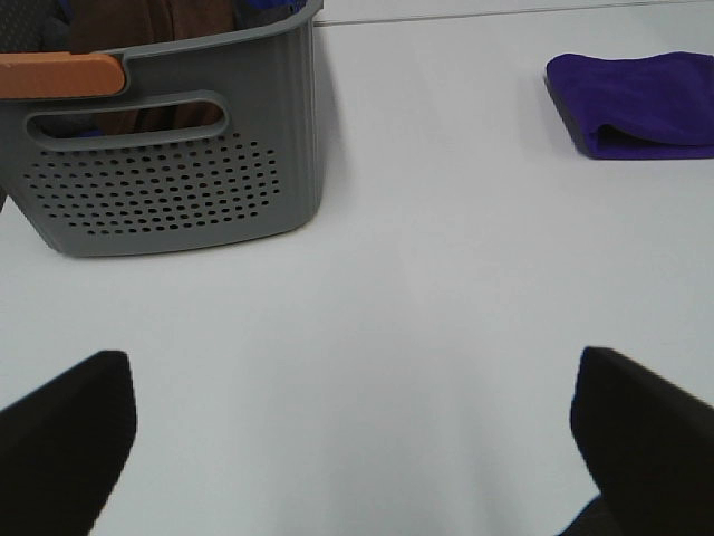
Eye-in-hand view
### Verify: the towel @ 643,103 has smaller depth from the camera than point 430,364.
no

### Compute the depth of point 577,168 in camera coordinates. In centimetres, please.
approximately 52 cm

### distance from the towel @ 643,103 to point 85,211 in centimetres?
approximately 51 cm

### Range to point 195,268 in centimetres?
approximately 44 cm

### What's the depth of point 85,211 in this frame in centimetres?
approximately 40 cm

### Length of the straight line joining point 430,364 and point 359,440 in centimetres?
approximately 7 cm

